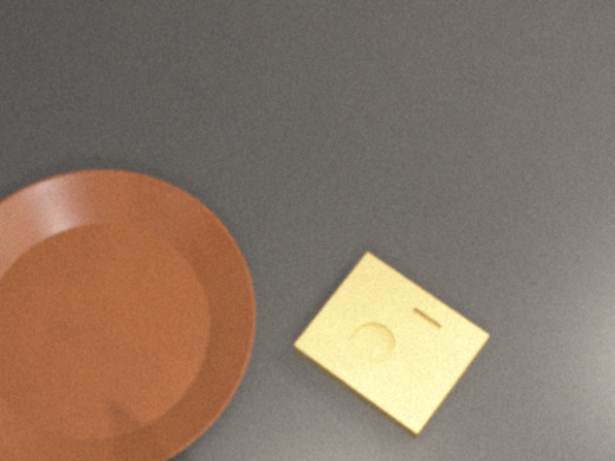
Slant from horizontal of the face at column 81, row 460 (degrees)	32°
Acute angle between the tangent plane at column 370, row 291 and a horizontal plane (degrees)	0°
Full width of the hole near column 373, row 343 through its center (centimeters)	3.4 centimeters
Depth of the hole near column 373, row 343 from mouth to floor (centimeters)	0.7 centimeters
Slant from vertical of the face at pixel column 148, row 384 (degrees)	90°
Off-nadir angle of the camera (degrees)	23°
